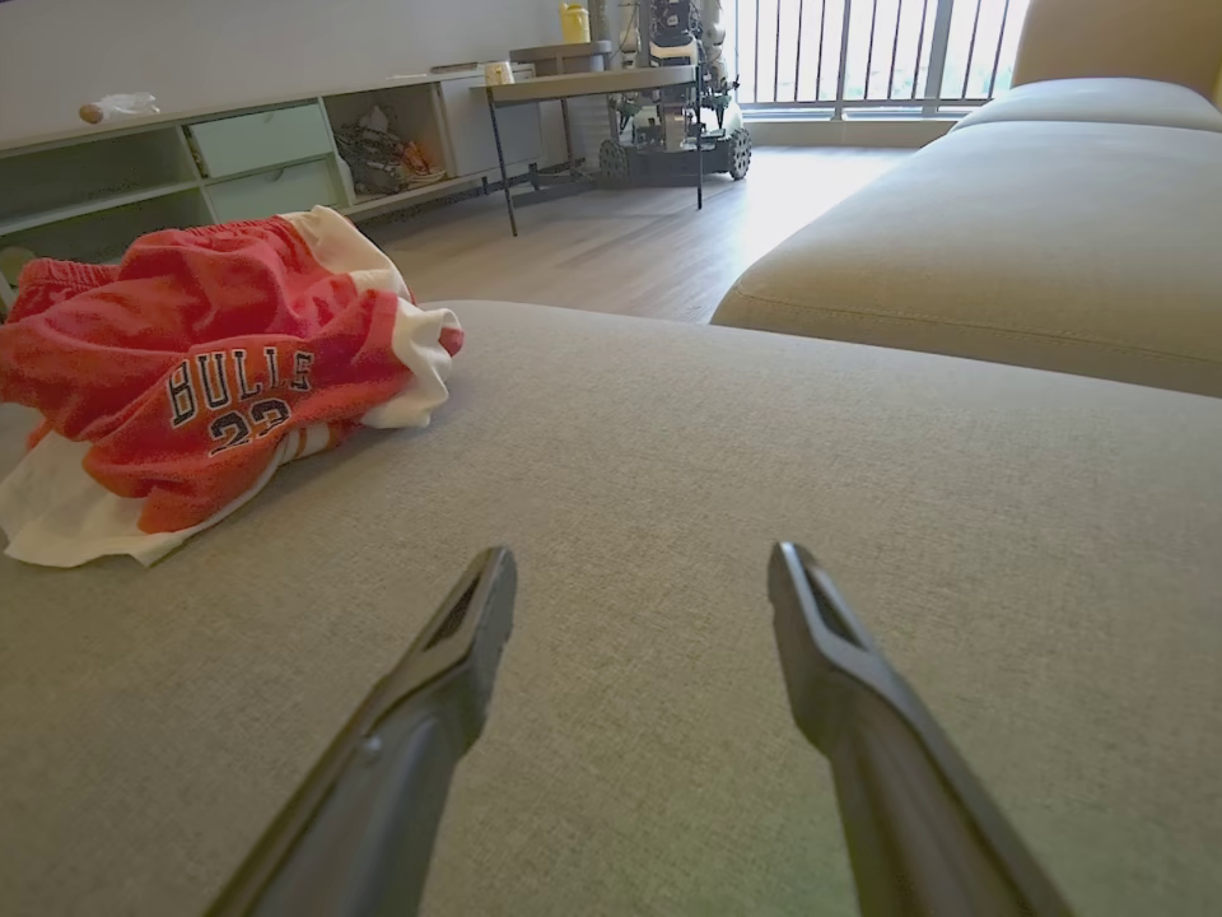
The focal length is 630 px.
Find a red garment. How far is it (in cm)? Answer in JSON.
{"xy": [180, 354], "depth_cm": 26.6}
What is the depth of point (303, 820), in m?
0.06
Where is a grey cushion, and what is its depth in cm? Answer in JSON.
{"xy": [1136, 564], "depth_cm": 18.9}
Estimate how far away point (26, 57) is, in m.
1.60
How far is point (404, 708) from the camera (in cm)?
7.5
